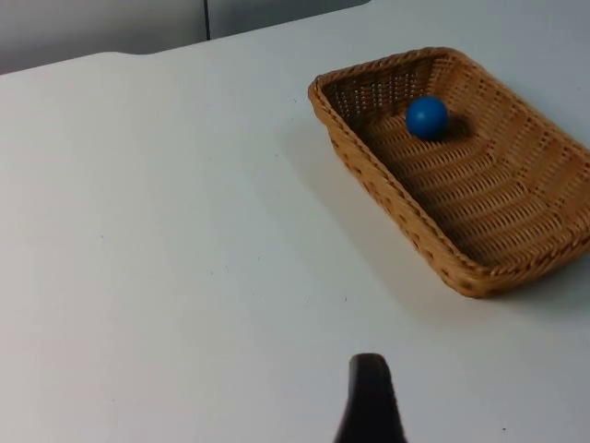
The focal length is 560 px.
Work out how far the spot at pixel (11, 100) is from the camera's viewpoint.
67.1 centimeters

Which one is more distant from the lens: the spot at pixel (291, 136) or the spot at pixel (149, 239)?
The spot at pixel (291, 136)

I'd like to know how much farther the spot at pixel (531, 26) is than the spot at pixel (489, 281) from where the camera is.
37.3 centimeters

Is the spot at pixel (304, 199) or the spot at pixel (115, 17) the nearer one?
The spot at pixel (304, 199)

